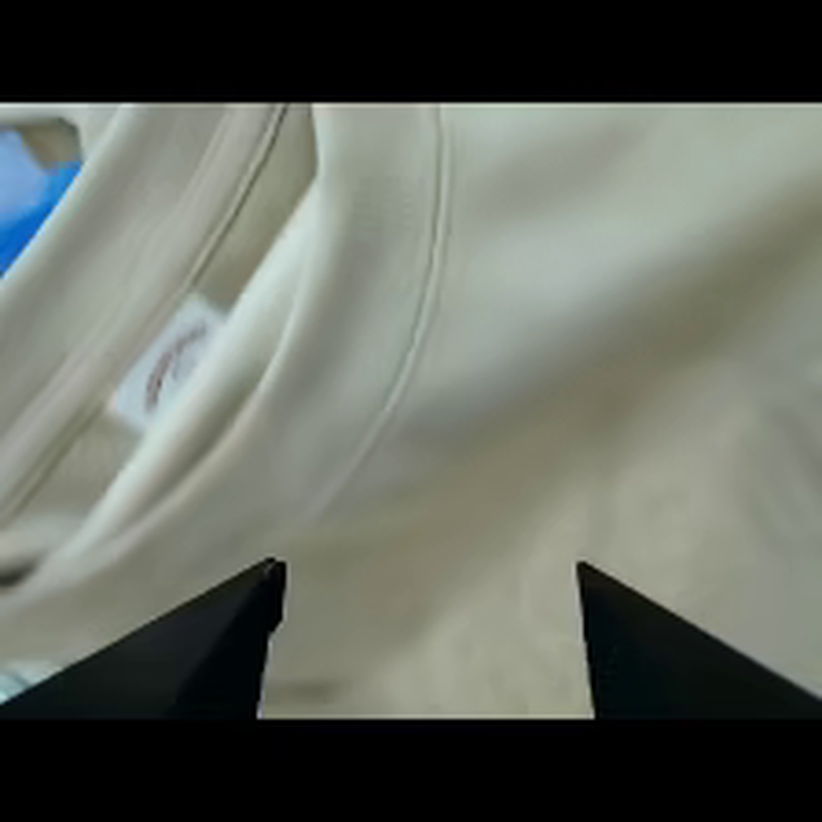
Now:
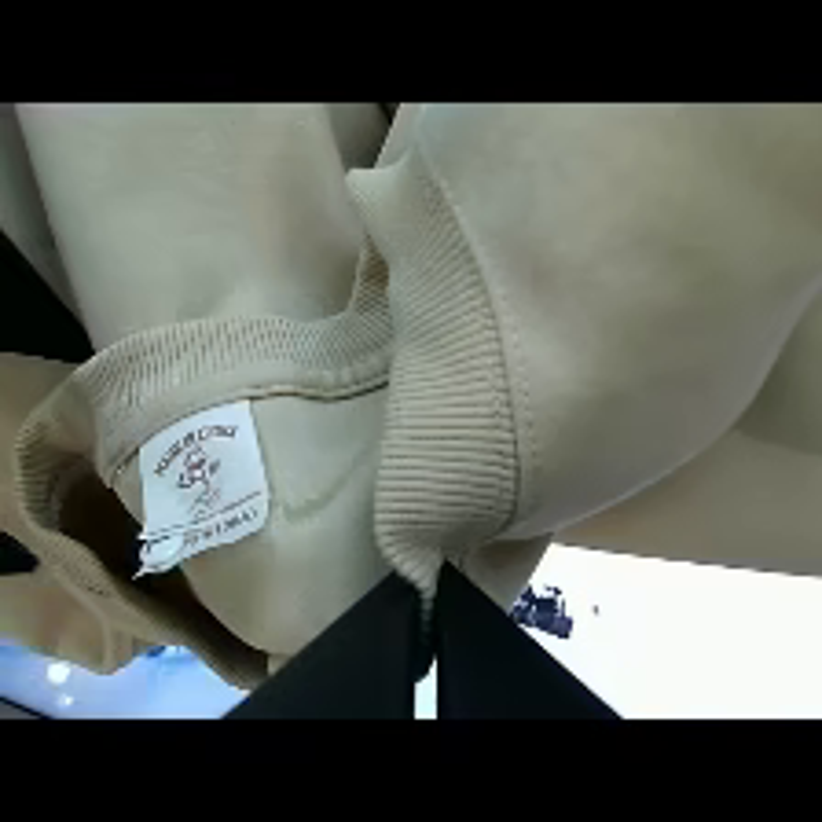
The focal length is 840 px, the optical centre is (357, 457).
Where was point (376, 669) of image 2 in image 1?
on the gripper
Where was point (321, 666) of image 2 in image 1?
on the gripper
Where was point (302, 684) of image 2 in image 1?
on the gripper
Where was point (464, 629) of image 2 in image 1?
on the gripper
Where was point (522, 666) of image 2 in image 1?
on the gripper
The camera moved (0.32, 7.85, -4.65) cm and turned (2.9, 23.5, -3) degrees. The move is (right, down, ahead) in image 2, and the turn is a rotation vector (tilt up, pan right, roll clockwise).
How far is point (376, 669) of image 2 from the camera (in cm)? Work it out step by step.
Match in image 1: it moves with the camera, so can't triangulate
Estimated depth ≈ 11.7 cm
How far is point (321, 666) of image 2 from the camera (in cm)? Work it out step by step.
Match in image 1: it moves with the camera, so can't triangulate
Estimated depth ≈ 11.7 cm
